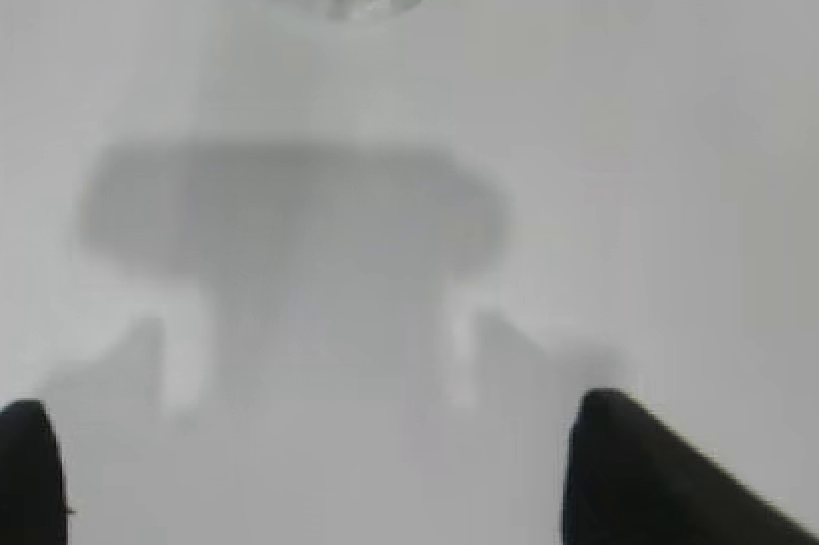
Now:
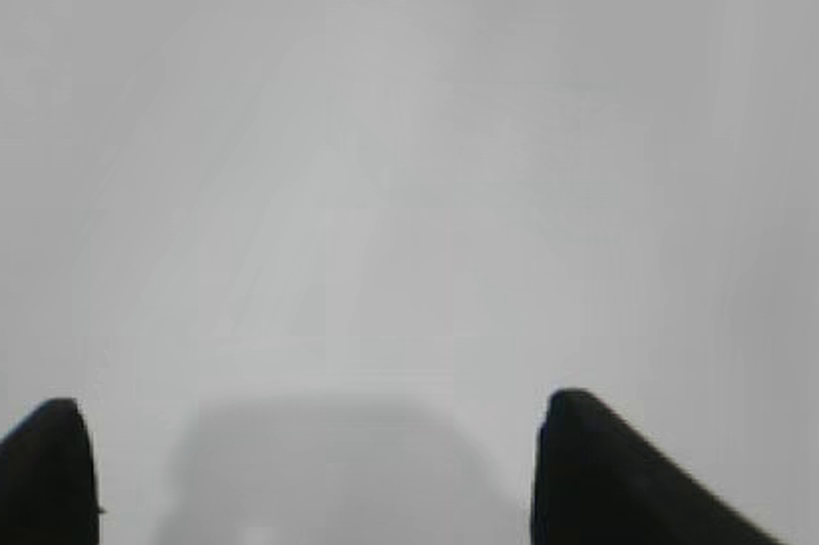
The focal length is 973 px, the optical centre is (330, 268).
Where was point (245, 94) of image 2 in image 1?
out of view
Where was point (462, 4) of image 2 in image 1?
[324, 226]
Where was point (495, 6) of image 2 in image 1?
[386, 221]
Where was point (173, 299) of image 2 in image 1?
out of view
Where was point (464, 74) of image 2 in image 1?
[344, 386]
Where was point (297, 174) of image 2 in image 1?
out of view
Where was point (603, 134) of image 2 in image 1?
hidden
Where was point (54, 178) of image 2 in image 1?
out of view
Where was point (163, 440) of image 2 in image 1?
out of view
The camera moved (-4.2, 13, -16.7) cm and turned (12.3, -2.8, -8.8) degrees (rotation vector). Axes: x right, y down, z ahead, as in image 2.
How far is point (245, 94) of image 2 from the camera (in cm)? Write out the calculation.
In image 1: out of view, so can't triangulate
Depth ≈ 33.7 cm
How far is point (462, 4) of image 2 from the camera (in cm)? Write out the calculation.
In image 1: (324, 226)
Lens distortion: small
Without the rotation = (324, 226) rotated by (-12.3, 2.8, 8.8) degrees = (362, 439)
Disparity in y = 439 - 4 = 435 px
Pixels from centre = 439 - 268 = 171 px
Depth = (focal length * move down - pixels from centre * move ahead) / disparity = (973 * 13 - 171 * (-16.7)) / 435 = (12649 - (-2855.7)) / 435 = 15504.7 / 435 = 35.6 cm
